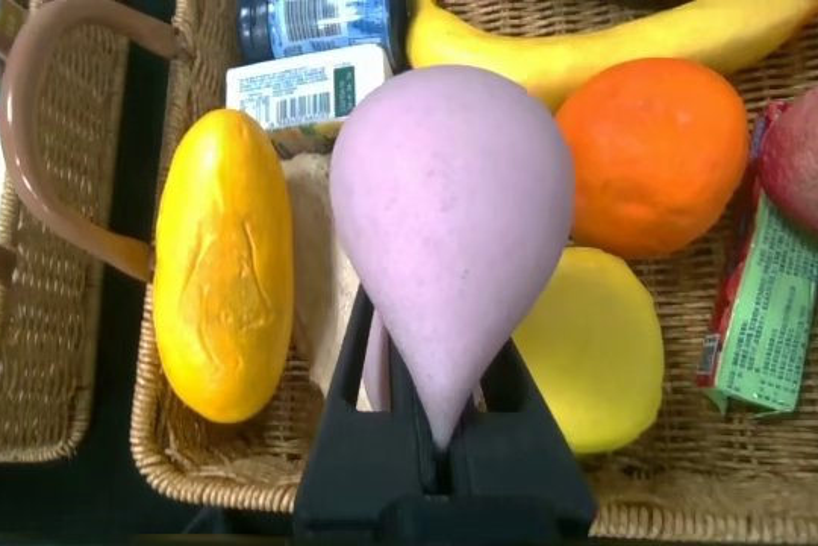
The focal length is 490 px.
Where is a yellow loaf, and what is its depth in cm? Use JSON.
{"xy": [221, 281], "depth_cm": 17.3}
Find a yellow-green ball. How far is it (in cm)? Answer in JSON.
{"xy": [597, 352], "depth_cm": 17.0}
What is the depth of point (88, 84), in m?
0.292
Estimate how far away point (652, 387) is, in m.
0.167
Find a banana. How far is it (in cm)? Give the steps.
Pixel: (609, 44)
Endpoints: (409, 55), (765, 55)
Span in the image = 765 − 409 = 356 px
True span ≈ 15.2 cm
Depth = focal length × true span ÷ span in the image = 490 × 15.2 ÷ 356 = 20.9 cm
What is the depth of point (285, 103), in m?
0.229
